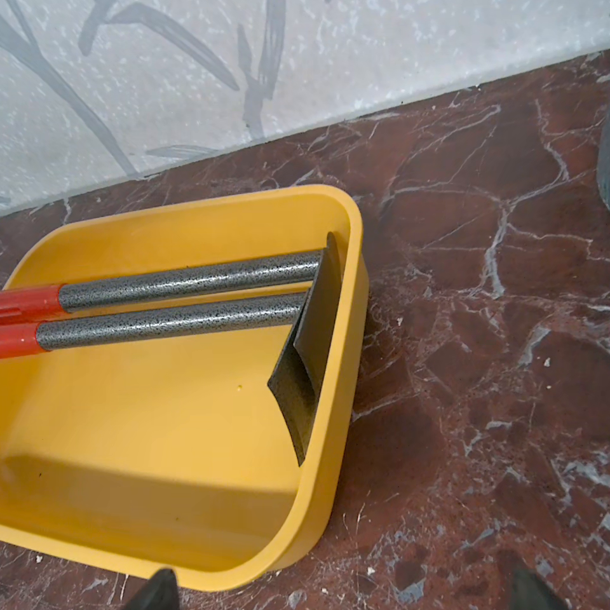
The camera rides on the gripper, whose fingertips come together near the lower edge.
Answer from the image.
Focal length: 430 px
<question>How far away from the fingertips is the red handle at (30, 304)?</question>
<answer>About 14.6 inches</answer>
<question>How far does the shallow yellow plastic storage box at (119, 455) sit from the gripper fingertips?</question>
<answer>About 12.5 inches</answer>
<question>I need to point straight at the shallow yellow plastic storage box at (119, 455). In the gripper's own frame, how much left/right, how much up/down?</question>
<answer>7.3 inches to the left; 5.8 inches down</answer>
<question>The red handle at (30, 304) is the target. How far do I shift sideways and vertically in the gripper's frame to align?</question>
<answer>10.1 inches to the left; 1.7 inches down</answer>
